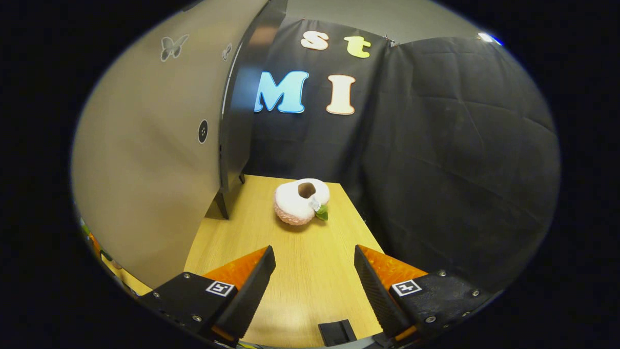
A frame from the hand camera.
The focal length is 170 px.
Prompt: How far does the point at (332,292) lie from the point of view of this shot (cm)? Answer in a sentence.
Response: The distance between the camera and the point at (332,292) comes out to 24.9 cm.

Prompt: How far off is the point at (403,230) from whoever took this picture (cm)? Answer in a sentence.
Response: In this image, the depth of the point at (403,230) is roughly 69.2 cm.

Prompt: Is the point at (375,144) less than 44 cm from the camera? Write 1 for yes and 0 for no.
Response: 0

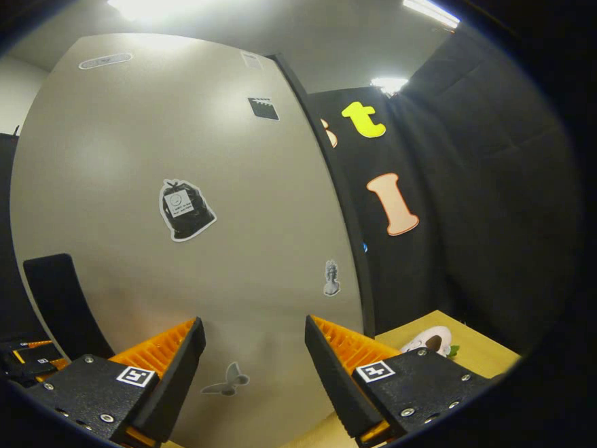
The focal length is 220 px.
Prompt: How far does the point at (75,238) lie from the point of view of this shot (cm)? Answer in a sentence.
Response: The distance between the camera and the point at (75,238) comes out to 7.7 cm.

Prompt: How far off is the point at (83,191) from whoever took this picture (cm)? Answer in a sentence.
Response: In this image, the depth of the point at (83,191) is roughly 8.5 cm.

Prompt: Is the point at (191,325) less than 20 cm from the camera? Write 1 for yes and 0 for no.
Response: 1

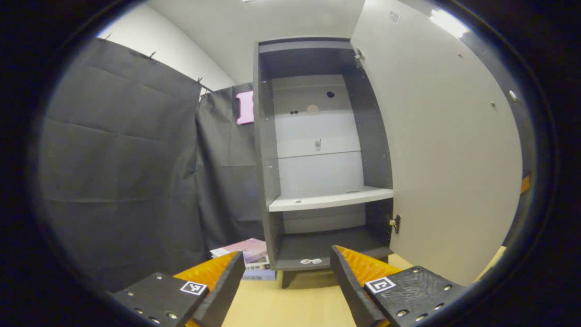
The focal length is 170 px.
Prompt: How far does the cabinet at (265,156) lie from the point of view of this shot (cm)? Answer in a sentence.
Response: The distance between the camera and the cabinet at (265,156) comes out to 46.9 cm.

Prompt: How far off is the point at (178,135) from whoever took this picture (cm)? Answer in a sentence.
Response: In this image, the depth of the point at (178,135) is roughly 97.8 cm.

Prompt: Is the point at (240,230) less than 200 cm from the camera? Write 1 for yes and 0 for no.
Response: 1

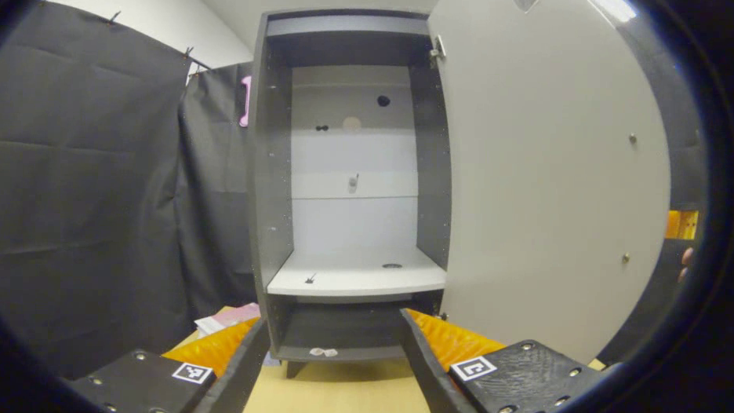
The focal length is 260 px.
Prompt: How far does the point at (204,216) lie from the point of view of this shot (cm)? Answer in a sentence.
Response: The distance between the camera and the point at (204,216) comes out to 98.0 cm.

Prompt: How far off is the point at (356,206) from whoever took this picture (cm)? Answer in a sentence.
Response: In this image, the depth of the point at (356,206) is roughly 73.6 cm.

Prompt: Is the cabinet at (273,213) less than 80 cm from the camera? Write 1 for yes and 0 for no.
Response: 1

